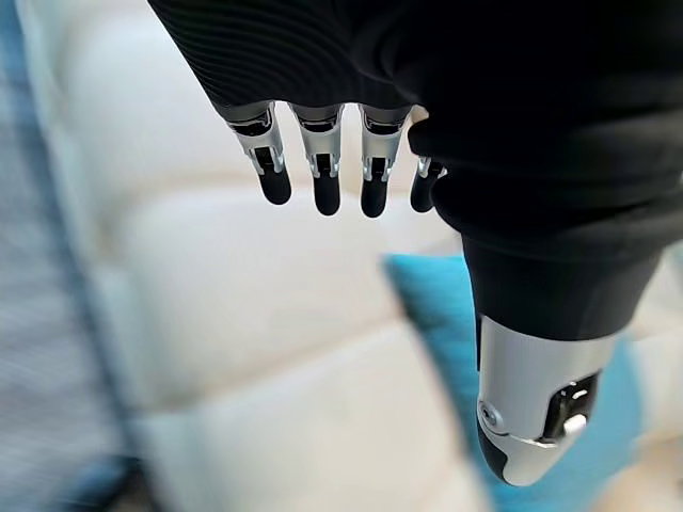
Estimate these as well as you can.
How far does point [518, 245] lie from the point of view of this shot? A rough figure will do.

0.05 metres

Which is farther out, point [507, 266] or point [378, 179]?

Point [378, 179]

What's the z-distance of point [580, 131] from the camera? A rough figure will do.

0.04 metres

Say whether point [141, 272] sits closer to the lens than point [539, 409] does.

No

